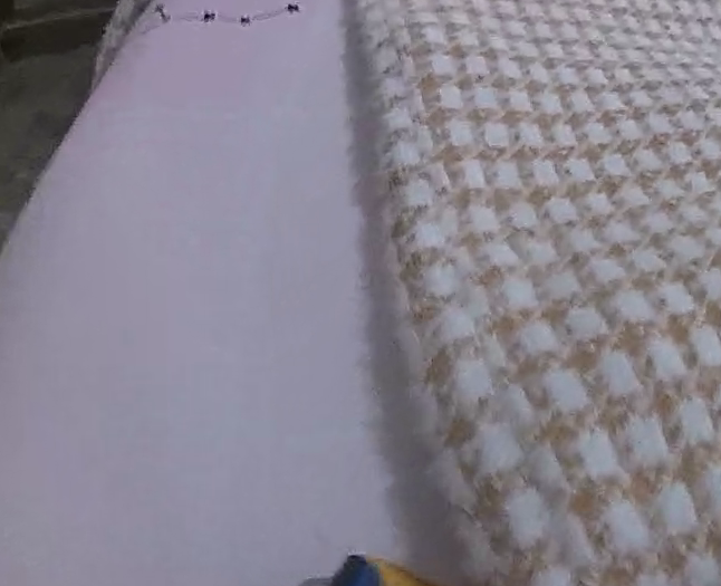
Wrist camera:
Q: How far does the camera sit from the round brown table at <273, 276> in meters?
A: Can't see any round brown table.
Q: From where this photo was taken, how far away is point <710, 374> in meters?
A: 0.124 m.
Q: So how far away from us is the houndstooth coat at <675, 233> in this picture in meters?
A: 0.151 m.
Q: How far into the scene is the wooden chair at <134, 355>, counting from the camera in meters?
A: Wooden chair not visible.
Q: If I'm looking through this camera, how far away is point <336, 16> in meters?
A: 0.228 m.
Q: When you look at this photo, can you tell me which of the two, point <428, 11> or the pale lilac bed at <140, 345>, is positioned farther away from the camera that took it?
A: Point <428, 11>.
